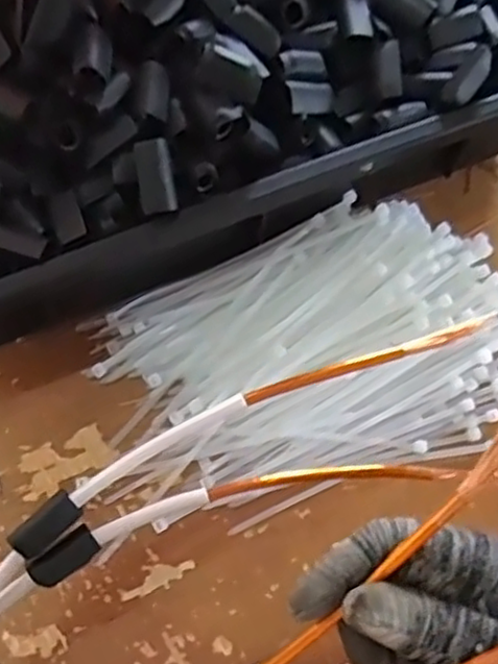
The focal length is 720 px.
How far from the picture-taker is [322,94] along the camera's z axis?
409mm

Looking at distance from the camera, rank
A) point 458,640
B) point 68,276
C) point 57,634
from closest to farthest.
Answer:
point 458,640 < point 57,634 < point 68,276

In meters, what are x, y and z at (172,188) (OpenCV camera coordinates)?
(-0.037, -0.065, 0.368)

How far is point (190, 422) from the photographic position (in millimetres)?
375

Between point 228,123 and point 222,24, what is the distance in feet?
0.207

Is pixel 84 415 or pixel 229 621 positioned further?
pixel 84 415

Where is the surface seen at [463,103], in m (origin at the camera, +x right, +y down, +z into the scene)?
(0.109, -0.112, 0.408)

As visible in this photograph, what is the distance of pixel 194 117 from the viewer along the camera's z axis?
381 millimetres

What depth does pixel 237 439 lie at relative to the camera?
1.236 feet

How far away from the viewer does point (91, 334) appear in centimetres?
40.9

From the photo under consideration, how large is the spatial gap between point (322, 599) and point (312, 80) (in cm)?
26.8

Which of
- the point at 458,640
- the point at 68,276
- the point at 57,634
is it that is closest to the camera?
the point at 458,640

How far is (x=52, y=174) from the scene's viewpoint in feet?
1.246

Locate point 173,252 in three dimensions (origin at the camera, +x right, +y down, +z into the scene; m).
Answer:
(-0.039, -0.038, 0.389)

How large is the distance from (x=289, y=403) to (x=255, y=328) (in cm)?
4.6

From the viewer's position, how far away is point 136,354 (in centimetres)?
39.5

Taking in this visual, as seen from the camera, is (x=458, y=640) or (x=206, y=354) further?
(x=206, y=354)

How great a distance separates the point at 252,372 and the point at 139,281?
80 millimetres

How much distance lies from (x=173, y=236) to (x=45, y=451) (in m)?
0.130

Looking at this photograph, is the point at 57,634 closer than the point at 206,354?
Yes

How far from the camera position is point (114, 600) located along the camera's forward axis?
0.341m

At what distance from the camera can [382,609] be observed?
24.6 cm

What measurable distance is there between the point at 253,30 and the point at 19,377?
216 millimetres
